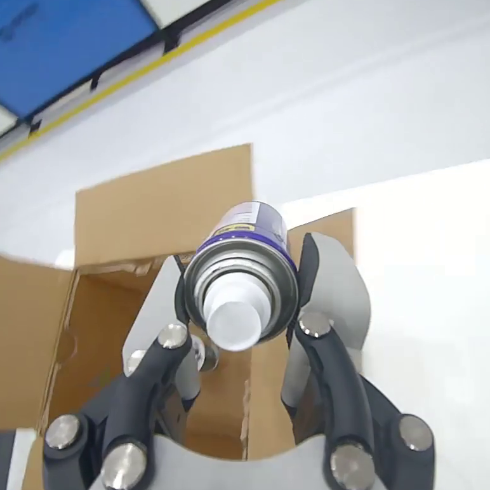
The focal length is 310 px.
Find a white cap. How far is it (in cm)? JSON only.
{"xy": [238, 299], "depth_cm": 8.5}
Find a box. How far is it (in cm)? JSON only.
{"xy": [40, 336], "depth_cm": 39.8}
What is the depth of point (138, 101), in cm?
200.4
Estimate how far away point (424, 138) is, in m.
1.105
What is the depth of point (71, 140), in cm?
214.6
